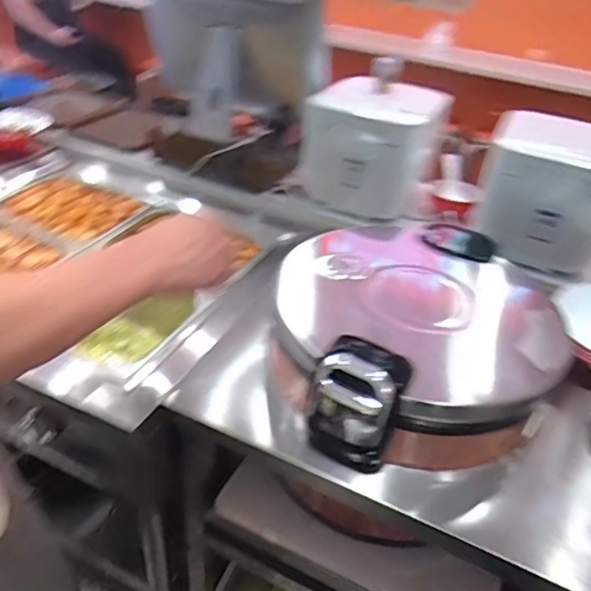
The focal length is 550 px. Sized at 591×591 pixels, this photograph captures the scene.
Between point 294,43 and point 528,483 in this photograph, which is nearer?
point 528,483

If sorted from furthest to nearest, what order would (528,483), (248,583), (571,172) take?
(248,583), (571,172), (528,483)

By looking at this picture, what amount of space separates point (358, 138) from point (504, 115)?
0.432 m

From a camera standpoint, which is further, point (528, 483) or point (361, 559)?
point (361, 559)

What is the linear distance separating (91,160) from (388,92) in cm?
86.2

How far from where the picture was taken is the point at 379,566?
2.882 feet

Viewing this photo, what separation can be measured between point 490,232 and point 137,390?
2.758 ft

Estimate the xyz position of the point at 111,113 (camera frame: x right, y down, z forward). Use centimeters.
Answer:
(-54.8, -54.0, 163.0)

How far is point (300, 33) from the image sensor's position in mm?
1294

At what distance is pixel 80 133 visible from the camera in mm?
1586

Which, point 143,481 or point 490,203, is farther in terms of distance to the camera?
point 490,203

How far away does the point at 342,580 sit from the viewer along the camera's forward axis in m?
0.903

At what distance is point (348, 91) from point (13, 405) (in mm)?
996

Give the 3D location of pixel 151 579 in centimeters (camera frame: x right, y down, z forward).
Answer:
(-31.1, 61.3, 118.3)

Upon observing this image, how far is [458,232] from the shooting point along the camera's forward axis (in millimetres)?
1120

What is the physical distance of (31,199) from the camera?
1.302 m

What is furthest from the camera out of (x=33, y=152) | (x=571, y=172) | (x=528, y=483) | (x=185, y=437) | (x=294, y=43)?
(x=33, y=152)

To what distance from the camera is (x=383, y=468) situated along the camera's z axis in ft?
2.518

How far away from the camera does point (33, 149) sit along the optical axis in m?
1.521

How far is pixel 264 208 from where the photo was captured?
4.491 ft

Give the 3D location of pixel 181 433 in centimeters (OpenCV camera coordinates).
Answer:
(-18.0, 21.9, 86.9)

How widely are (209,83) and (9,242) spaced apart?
58.0 centimetres

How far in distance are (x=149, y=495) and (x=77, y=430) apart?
0.197m
